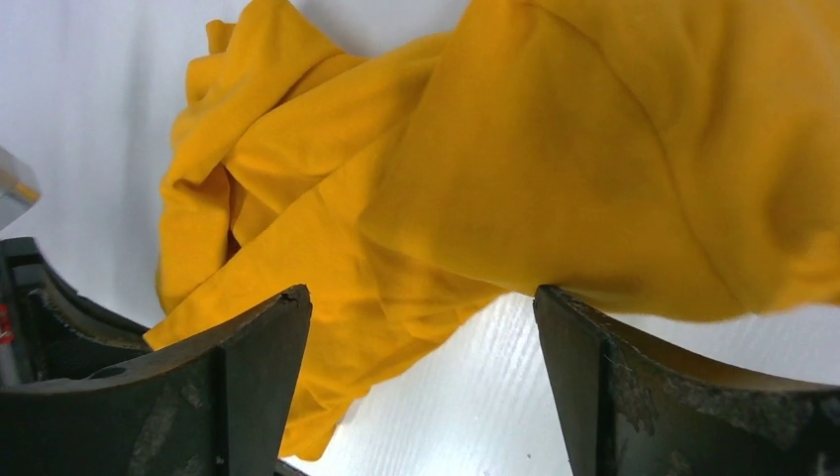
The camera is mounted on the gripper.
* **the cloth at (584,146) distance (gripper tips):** 8 cm
